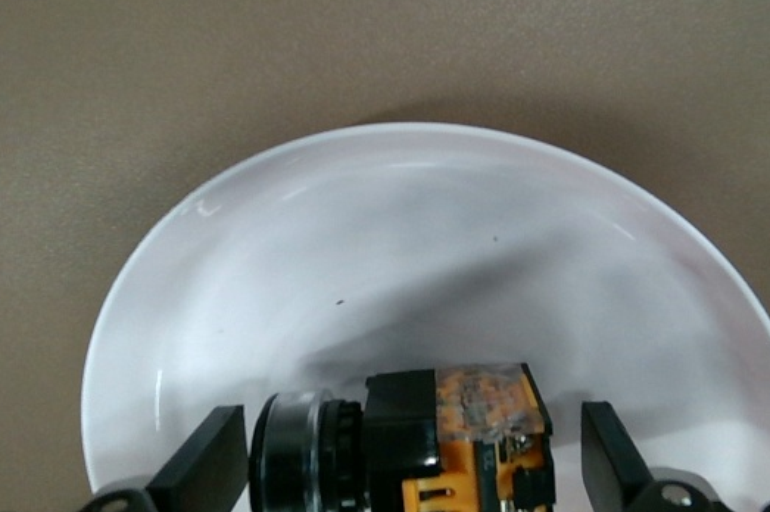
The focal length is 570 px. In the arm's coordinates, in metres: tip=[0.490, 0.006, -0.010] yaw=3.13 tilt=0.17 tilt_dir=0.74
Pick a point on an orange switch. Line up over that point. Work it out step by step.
Orange switch: pixel (420, 455)
Spot straight below the gripper: (413, 414)
Offset right in the picture ~ 0.009 m
Offset up in the picture ~ 0.014 m, after correcting for the viewing angle (in raw pixels, the point is below the landing spot)
Picture right, in the arm's axes = (cos(yaw), sin(yaw)) = (cos(3.13), sin(3.13)) = (-1.000, 0.012)
Picture up, in the arm's axes = (-sin(yaw), cos(yaw)) = (-0.012, -1.000)
Move = offset right * picture right + offset up * picture up = 0.009 * (-1.000, 0.012) + 0.014 * (-0.012, -1.000) = (-0.009, -0.014) m
Goal = tip + move = (0.490, 0.006) + (-0.009, -0.014) = (0.481, -0.008) m
Distance to move = sqrt((-0.009)**2 + (-0.014)**2) = 0.017 m
Lined up before the move (within 0.02 m)? 0.017 < 0.02, so yes
